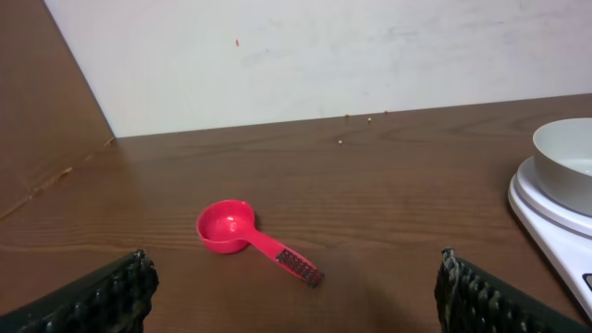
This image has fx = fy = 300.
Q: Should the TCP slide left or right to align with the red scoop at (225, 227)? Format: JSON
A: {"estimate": "left"}
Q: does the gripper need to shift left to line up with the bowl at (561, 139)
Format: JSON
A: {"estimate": false}
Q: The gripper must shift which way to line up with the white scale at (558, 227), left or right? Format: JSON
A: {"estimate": "right"}
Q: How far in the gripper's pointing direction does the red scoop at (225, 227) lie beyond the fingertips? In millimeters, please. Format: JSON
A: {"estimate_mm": 219}
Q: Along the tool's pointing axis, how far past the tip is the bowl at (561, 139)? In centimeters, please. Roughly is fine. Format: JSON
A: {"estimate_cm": 22}
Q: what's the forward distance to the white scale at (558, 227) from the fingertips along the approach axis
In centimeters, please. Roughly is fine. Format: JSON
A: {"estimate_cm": 15}
